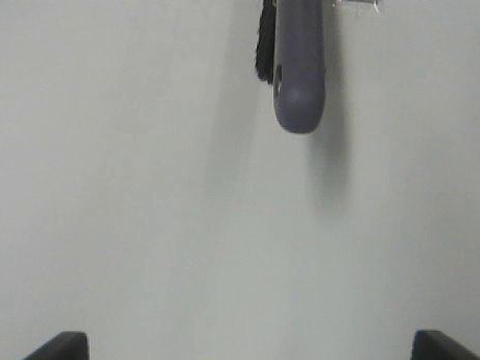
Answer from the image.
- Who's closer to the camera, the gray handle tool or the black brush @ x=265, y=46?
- The gray handle tool.
